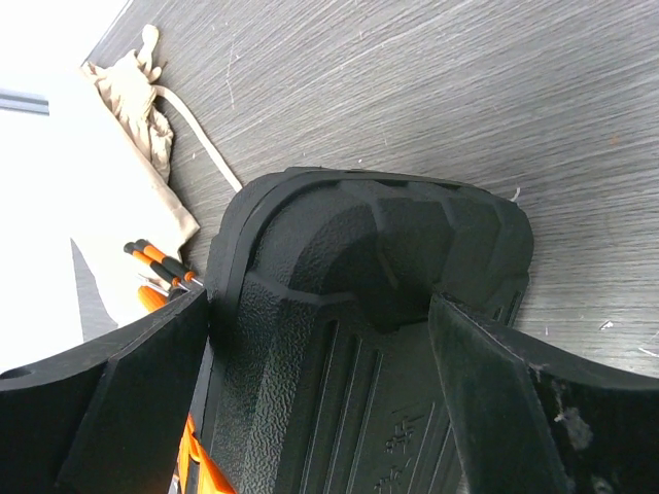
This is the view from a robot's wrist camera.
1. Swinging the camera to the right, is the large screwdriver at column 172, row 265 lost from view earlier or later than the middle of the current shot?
earlier
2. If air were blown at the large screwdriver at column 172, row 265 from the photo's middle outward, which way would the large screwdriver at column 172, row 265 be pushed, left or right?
left
